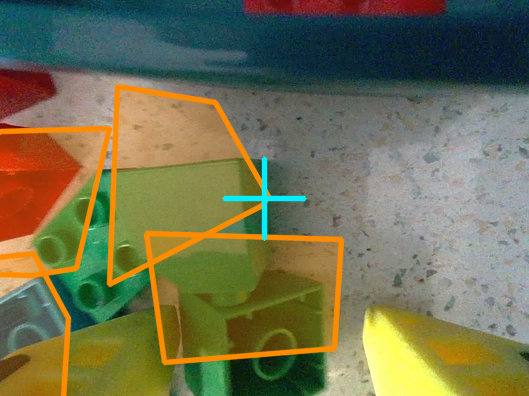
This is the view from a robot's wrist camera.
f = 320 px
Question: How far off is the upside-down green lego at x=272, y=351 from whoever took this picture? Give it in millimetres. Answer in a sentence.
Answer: The image puts the upside-down green lego at x=272, y=351 at a depth of 87 mm.

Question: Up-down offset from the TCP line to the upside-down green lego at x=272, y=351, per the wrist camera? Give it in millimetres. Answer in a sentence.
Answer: In the wrist view, the vertical jog that puts the tool tip in line with the upside-down green lego at x=272, y=351 is 3 mm down.

